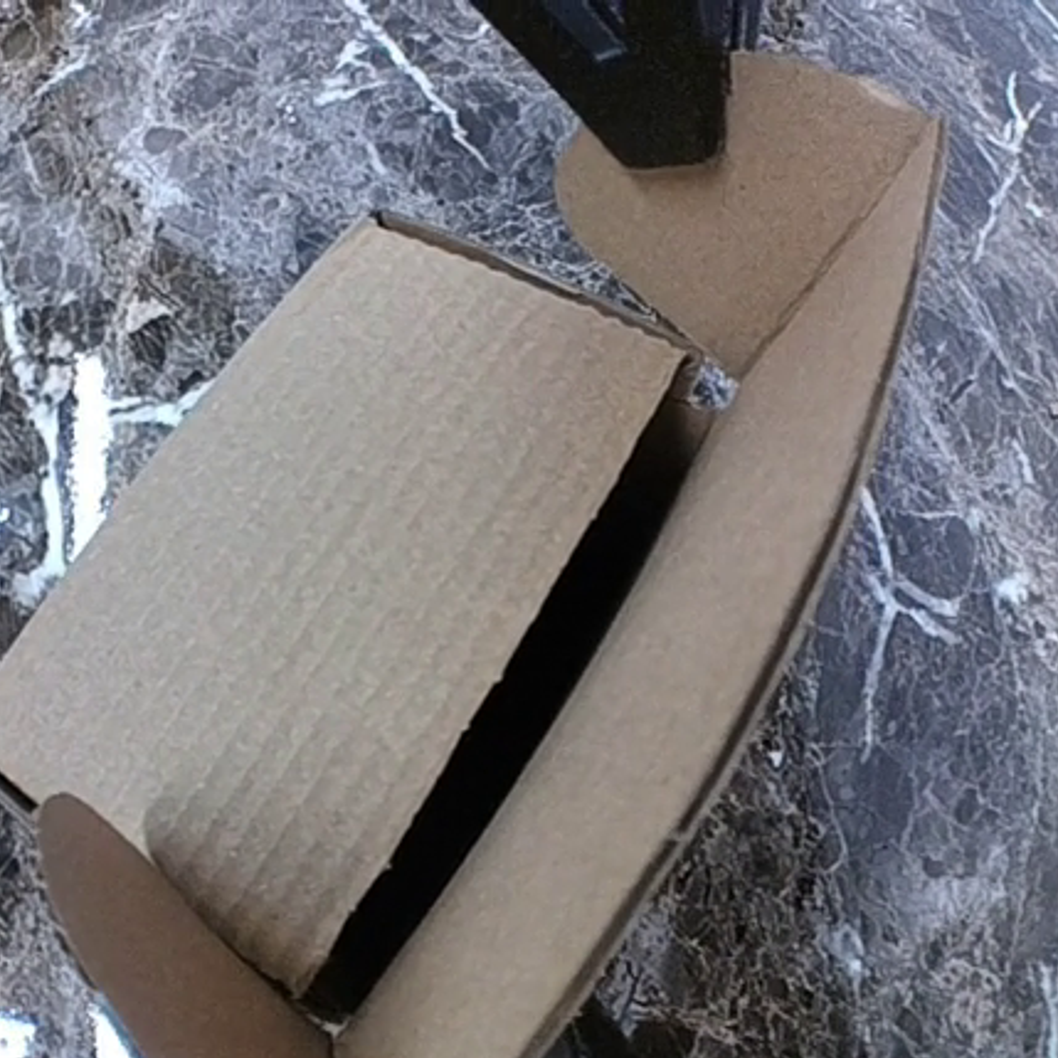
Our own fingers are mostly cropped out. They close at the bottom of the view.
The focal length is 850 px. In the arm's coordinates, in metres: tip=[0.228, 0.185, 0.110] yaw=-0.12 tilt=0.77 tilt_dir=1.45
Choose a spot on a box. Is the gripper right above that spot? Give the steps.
Box: at (388, 691)
Going straight down, the gripper lands at: (415, 948)
Error right in the image ~ -0.003 m
Error up in the image ~ 0.041 m
Image right, in the arm's axes = (cos(yaw), sin(yaw)) = (cos(-0.12), sin(-0.12)) = (0.993, -0.120)
Image up, in the arm's axes = (-sin(yaw), cos(yaw)) = (0.120, 0.993)
Move = error right * image right + error up * image up = -0.003 * (0.993, -0.120) + 0.041 * (0.120, 0.993) = (0.002, 0.041) m
New position = tip + move = (0.228, 0.185) + (0.002, 0.041) = (0.230, 0.226) m
Distance to move = sqrt(0.002**2 + 0.041**2) = 0.041 m
Lined up (within 0.02 m)? 0.041 >= 0.02, so no
